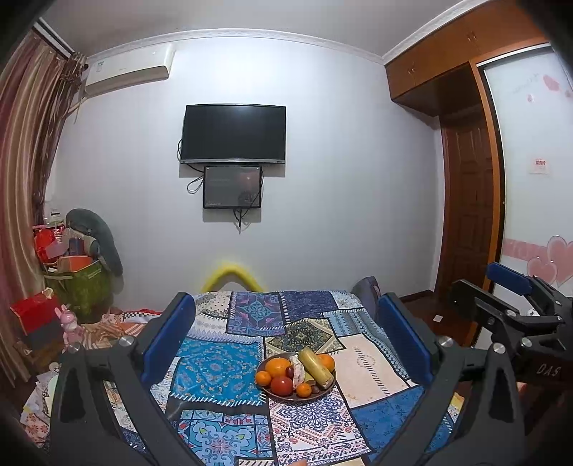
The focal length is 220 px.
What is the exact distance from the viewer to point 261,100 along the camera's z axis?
1.45m

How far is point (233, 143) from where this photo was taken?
138.1 centimetres

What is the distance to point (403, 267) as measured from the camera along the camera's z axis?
194.0 centimetres

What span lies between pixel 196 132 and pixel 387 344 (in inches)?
62.08

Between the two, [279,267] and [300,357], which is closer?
[300,357]

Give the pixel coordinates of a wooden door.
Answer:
(466, 215)

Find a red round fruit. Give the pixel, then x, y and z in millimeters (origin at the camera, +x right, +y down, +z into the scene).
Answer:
(282, 385), at (-11, 332, 389)

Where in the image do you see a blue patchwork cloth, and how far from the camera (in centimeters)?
(215, 369), 45.8 centimeters

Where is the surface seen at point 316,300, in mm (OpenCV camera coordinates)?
(116, 276, 851)

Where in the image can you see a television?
(233, 134)

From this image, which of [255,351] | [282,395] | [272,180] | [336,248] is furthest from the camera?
[336,248]

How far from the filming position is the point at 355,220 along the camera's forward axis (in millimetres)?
1735

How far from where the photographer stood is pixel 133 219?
4.368 ft

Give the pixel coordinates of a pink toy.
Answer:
(70, 323)

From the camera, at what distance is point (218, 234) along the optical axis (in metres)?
1.51

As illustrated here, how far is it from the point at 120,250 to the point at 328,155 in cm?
177.1

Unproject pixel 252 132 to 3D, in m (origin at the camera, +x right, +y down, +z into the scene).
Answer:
(-0.241, -0.684, 1.402)

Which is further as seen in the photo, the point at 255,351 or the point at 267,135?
the point at 267,135

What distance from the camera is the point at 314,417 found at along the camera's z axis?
32.9cm

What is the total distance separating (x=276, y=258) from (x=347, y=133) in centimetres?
114.9

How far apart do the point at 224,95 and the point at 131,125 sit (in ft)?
2.50

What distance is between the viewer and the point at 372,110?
1.66 m
